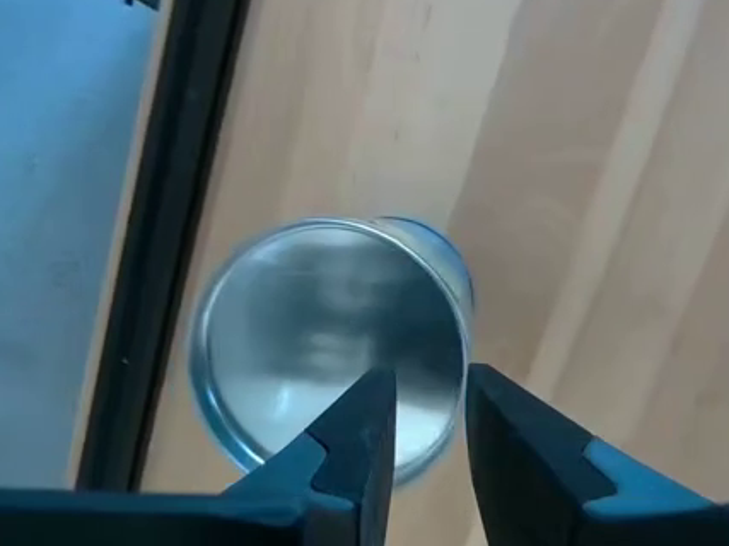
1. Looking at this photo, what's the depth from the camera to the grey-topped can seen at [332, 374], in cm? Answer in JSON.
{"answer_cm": 13.6}
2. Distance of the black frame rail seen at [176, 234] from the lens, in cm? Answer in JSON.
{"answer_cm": 22.5}
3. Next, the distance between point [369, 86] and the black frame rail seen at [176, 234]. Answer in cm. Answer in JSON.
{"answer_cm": 9.6}
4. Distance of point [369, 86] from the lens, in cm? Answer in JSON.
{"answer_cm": 21.1}
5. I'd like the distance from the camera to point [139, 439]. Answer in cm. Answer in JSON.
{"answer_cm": 24.5}
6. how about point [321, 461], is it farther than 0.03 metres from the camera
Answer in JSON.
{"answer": true}
